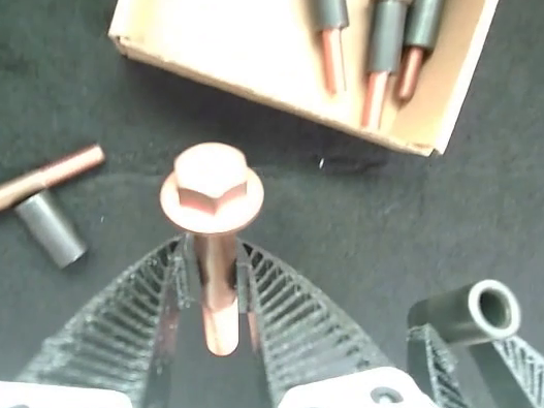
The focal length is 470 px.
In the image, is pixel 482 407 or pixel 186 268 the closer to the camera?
pixel 186 268

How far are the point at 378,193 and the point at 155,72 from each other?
0.124 m

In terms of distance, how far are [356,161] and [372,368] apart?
6.30 inches

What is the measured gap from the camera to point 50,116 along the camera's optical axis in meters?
0.197

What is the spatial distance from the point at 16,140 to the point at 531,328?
0.284 meters

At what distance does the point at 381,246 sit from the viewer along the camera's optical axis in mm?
246

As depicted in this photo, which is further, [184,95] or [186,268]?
[184,95]

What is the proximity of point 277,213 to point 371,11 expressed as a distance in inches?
4.12

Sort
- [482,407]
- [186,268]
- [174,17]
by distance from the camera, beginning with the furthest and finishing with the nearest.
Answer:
[482,407]
[174,17]
[186,268]

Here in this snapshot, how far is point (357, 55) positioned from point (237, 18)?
59 millimetres

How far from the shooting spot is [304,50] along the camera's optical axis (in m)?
0.214

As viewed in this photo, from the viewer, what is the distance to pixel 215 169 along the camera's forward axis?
3.95 inches

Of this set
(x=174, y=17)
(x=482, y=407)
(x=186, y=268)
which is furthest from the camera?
(x=482, y=407)

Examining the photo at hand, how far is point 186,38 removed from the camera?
201mm

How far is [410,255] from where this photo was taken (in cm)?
25.1

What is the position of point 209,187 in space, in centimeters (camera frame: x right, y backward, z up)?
(-1.3, -9.8, 0.3)

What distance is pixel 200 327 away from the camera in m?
0.232

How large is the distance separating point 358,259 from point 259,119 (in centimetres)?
8.9

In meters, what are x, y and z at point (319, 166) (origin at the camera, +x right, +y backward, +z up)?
(0.024, -0.232, 0.018)

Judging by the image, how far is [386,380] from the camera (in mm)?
81

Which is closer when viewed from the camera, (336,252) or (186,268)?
(186,268)

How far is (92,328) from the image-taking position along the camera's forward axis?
91 mm

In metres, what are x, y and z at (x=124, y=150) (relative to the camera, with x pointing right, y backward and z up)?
(-0.066, -0.208, 0.024)
